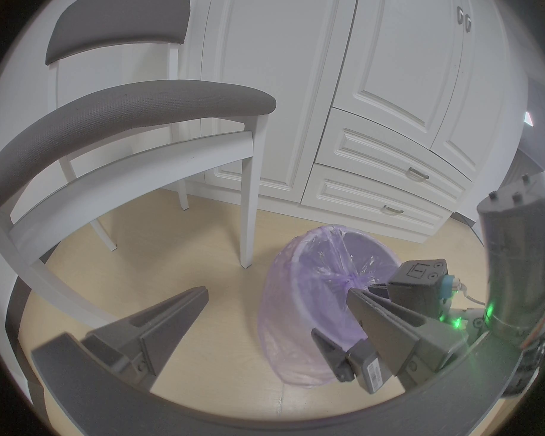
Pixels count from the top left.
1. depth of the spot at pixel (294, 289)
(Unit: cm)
20.9 cm.
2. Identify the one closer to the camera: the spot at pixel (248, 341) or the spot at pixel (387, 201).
The spot at pixel (248, 341).
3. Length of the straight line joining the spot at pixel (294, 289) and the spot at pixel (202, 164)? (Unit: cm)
20.5 cm.
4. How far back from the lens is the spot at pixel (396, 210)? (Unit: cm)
53.9 cm.
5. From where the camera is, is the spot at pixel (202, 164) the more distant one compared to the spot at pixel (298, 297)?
No.
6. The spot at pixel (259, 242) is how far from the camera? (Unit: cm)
54.9 cm.
